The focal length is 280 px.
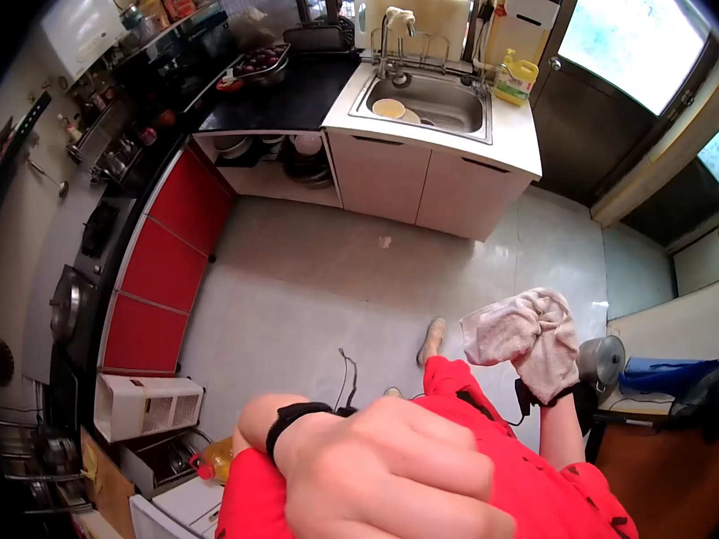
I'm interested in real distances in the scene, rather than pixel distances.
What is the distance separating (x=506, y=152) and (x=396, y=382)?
3.834ft

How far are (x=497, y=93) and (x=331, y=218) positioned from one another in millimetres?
1094

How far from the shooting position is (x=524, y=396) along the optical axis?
1.292 ft

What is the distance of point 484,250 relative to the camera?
4.809ft

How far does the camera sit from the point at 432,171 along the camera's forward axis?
3.334 feet

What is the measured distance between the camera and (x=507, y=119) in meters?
0.862

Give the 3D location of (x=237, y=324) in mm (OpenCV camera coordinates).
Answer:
(-758, 331, 1568)

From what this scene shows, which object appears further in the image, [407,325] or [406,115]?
[407,325]

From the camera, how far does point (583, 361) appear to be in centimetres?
106.2

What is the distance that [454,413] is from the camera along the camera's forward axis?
0.368 meters

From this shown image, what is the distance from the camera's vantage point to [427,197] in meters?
1.187

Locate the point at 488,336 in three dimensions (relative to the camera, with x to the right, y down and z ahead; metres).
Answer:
(0.245, 0.126, 0.474)

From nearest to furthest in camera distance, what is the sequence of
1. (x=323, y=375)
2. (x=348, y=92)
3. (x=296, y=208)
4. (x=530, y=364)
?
(x=530, y=364)
(x=348, y=92)
(x=323, y=375)
(x=296, y=208)

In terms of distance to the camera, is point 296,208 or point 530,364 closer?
point 530,364

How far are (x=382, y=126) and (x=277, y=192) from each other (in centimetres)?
81.8

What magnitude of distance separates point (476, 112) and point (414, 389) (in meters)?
1.371

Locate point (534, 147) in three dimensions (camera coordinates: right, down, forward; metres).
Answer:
(0.638, -0.464, 0.803)

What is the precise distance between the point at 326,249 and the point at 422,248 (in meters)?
0.538

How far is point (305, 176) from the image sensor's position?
1.383 meters

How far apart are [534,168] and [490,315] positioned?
0.635 metres

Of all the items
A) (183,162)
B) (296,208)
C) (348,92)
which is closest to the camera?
(348,92)

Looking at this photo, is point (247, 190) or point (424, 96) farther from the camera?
point (247, 190)

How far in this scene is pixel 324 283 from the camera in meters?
1.557
